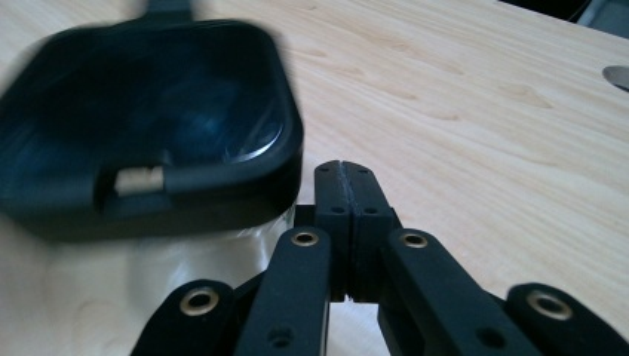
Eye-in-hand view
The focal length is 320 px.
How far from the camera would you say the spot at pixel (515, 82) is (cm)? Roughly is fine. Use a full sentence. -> Measured from the camera, the spot at pixel (515, 82) is 25 centimeters away.
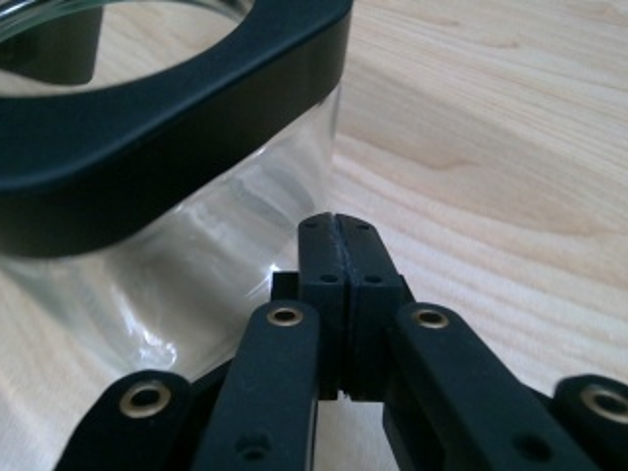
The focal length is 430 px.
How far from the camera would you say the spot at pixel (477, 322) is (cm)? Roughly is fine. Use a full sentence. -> Measured from the camera, the spot at pixel (477, 322) is 13 centimeters away.
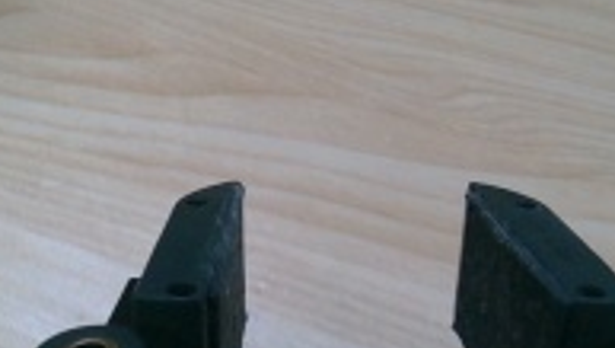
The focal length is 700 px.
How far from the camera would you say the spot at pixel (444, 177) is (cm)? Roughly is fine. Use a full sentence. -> Measured from the camera, the spot at pixel (444, 177) is 20 centimeters away.
